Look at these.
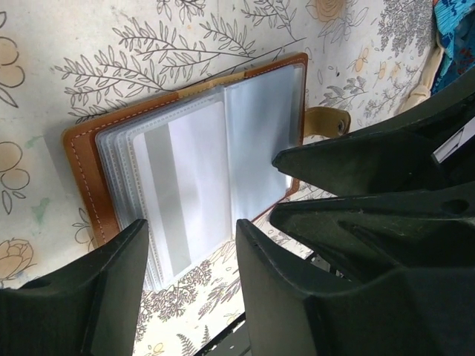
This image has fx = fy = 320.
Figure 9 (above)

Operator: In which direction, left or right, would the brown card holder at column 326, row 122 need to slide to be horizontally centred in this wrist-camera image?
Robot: Left.
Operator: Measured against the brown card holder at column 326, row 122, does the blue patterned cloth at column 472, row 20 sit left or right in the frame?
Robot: Right.
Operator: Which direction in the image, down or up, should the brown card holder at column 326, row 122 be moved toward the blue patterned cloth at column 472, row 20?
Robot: Up.
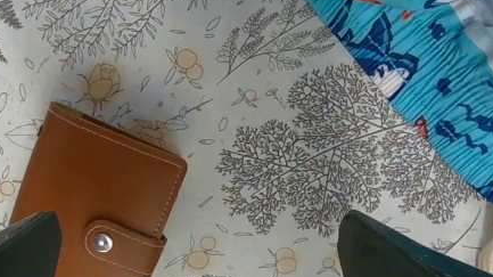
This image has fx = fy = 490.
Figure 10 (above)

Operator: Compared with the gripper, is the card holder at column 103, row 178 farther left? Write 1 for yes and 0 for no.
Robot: 1
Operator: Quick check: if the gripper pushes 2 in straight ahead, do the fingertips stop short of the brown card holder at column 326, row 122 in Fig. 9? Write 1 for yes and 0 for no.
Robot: 1
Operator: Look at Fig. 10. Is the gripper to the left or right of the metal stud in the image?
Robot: Right.
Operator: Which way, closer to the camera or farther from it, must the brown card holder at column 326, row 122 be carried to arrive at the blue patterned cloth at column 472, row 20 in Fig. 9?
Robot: Farther.
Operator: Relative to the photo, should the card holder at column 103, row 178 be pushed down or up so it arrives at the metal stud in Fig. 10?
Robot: Down.
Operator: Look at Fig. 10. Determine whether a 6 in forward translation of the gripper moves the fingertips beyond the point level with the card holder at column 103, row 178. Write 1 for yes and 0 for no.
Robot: 1
